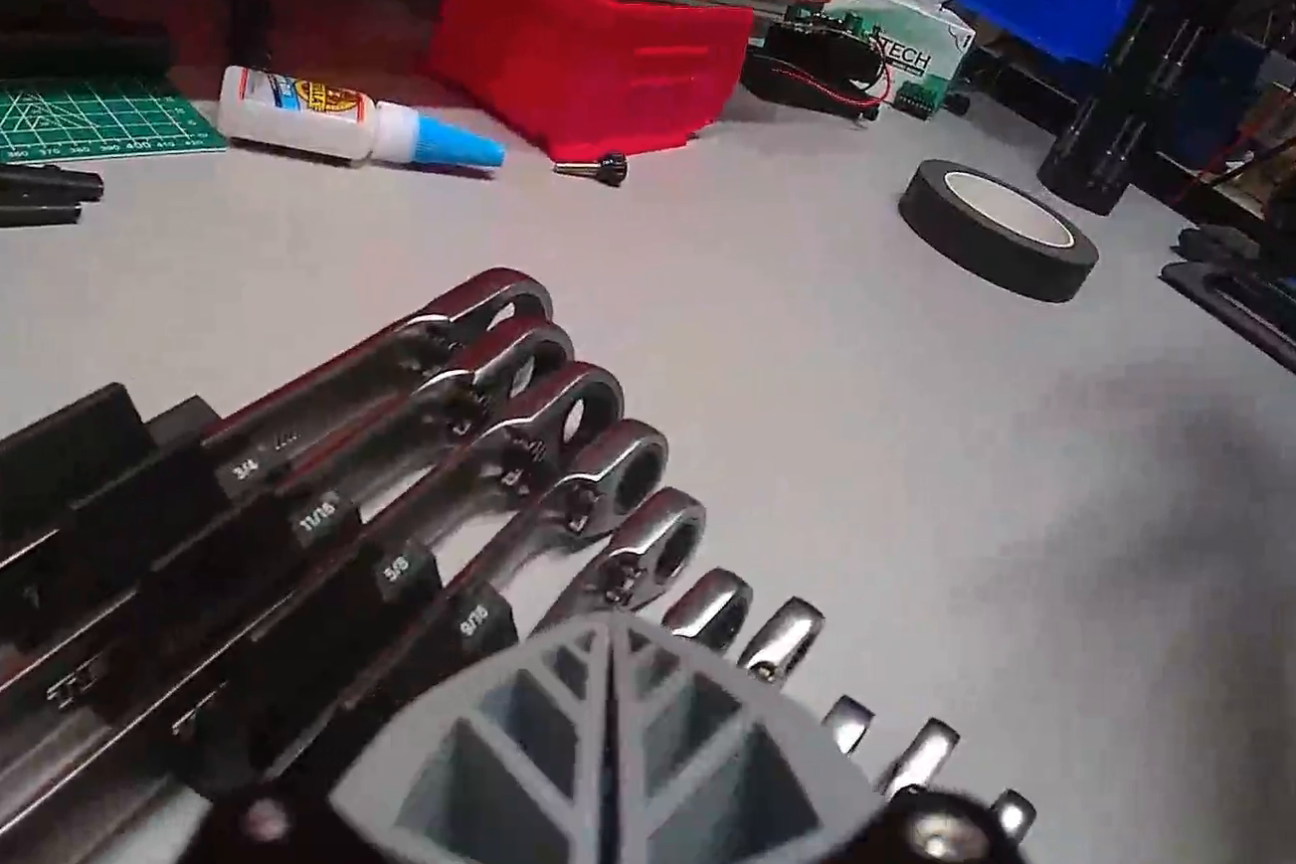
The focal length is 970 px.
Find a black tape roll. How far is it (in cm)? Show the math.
Pixel: (989, 225)
Opposite edges: (910, 183), (1085, 278)
Size in the image = sqrt((1085 - 910)^2 + (278 - 183)^2) = 199 px
Real size: about 10.5 cm
Distance = focal length * real size / size in the image = 970 * 10.5 / 199 = 51.2 cm
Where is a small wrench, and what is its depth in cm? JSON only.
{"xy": [618, 464], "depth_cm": 23.2}
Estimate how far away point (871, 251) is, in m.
0.476
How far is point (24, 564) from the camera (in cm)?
14.4
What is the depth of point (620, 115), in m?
0.442
